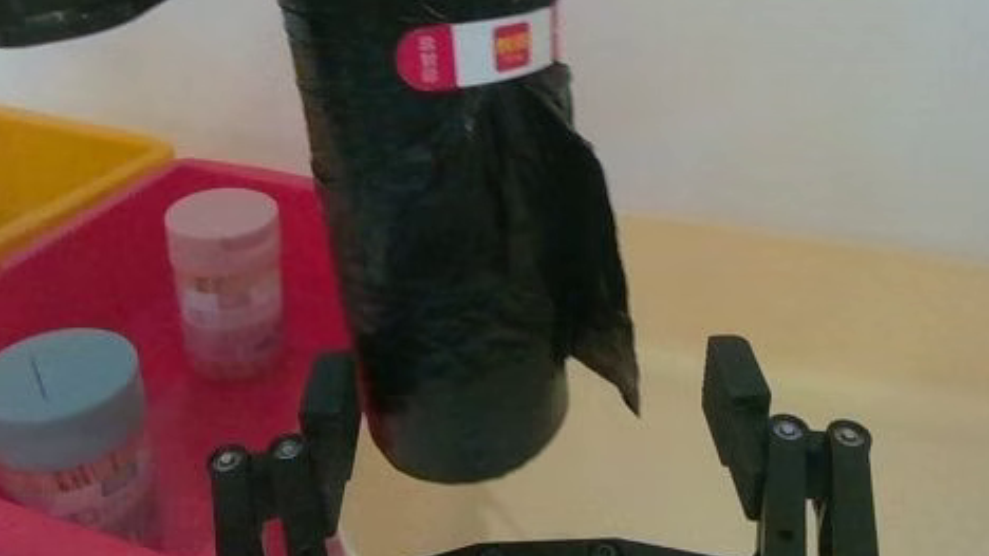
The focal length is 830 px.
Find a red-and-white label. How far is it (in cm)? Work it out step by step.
Pixel: (449, 56)
Edge pixels: (474, 21), (484, 84)
Size in the image = √((484 - 474)² + (84 - 21)²) = 64 px
Actual size ≈ 1.0 cm
Distance from the camera = focal length · actual size / size in the image = 830 · 1.0 / 64 = 13.0 cm
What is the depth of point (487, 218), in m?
0.15
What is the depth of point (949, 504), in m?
0.35
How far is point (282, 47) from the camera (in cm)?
49.5
